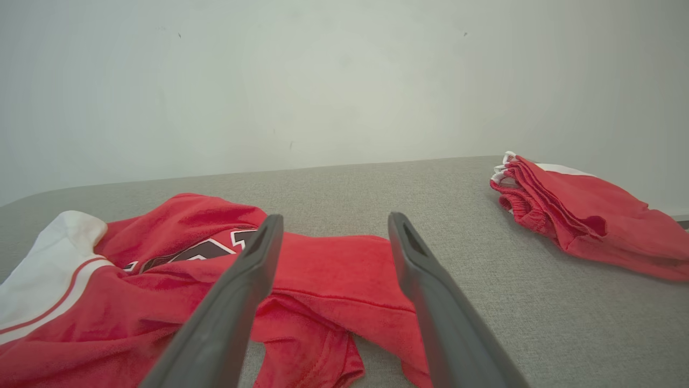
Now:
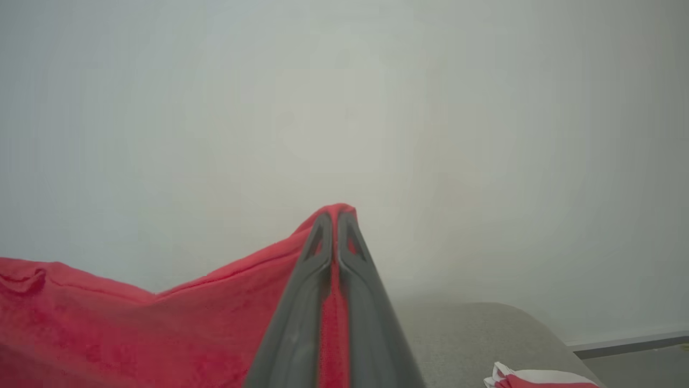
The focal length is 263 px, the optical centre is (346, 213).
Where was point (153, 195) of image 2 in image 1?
[163, 57]
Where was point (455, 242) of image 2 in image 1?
[468, 104]
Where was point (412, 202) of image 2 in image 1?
[426, 57]
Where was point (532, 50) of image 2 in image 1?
out of view
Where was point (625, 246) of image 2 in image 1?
[636, 112]
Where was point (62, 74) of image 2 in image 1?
out of view
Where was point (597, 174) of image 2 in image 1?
[616, 28]
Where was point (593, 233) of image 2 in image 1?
[606, 97]
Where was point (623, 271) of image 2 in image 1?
[631, 141]
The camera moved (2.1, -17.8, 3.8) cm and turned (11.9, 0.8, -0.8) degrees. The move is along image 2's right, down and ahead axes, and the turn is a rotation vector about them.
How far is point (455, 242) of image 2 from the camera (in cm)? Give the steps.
Same point in image 1: (468, 104)
Lens distortion: small
Without the rotation = (468, 104) rotated by (-11.9, -0.8, 0.8) degrees = (458, 166)
Parallax in y = 166 - 242 = -76 px
Pixels from centre = 166 - 213 = -47 px
Depth = (focal length * move down - pixels from centre * move ahead) / parallax = (263 * (-17.8) - (-47) * 3.8) / (-76) = (-4681.4 - (-178.6)) / (-76) = -4502.8 / (-76) = 59.2 cm
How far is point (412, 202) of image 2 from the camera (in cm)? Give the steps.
Same point in image 1: (426, 57)
Lens distortion: small
Without the rotation = (426, 57) rotated by (-11.9, -0.8, 0.8) degrees = (417, 125)
Parallax in y = 125 - 202 = -77 px
Pixels from centre = 125 - 213 = -88 px
Depth = (focal length * move down - pixels from centre * move ahead) / parallax = (263 * (-17.8) - (-88) * 3.8) / (-77) = (-4681.4 - (-334.4)) / (-77) = -4347 / (-77) = 56.5 cm
